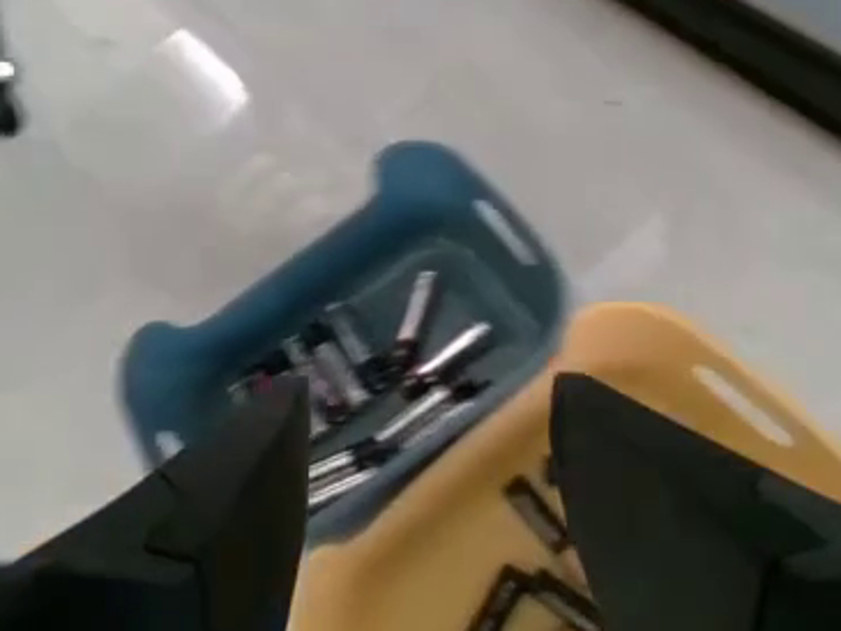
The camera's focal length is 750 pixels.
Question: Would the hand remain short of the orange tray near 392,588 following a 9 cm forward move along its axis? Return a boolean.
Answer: true

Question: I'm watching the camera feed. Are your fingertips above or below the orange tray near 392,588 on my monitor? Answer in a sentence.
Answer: The fingertips appear above the orange tray near 392,588 in the photo.

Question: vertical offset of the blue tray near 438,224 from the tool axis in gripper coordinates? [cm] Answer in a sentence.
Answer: Move the gripper 2.7 cm down.

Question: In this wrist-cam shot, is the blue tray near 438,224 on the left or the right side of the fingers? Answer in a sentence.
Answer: It's right for the blue tray near 438,224.

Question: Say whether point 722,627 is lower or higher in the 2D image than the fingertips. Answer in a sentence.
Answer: In the 2D image, point 722,627 appears lower than the fingertips.

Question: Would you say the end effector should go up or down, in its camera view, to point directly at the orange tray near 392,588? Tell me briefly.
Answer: Down in the wrist-cam view.

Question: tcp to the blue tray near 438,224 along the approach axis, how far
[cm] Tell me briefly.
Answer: Something like 20.4 cm.

